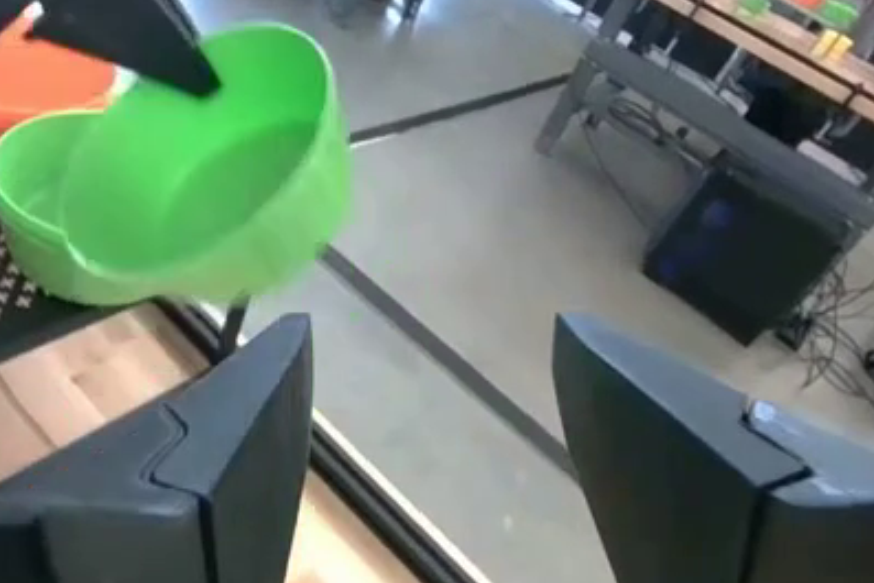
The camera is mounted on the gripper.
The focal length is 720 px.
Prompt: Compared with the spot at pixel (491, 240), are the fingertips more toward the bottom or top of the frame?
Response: bottom

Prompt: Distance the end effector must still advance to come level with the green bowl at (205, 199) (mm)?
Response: 204 mm

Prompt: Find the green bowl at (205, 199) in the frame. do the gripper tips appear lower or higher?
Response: lower

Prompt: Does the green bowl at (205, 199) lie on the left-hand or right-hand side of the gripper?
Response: left

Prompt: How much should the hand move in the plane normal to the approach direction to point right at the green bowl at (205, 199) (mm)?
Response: left by 89 mm, down by 43 mm

